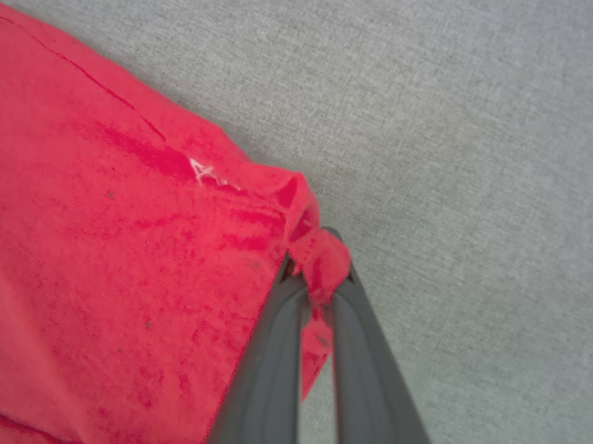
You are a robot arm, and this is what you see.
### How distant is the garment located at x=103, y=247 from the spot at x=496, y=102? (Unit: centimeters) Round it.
19 cm.

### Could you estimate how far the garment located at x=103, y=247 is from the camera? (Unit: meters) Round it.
0.14 m.

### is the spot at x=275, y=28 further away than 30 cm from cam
No.

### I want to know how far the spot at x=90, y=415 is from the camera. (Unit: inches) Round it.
6 in.

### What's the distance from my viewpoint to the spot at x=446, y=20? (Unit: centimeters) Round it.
13 cm.

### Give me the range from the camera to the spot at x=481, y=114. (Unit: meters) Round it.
0.13 m.

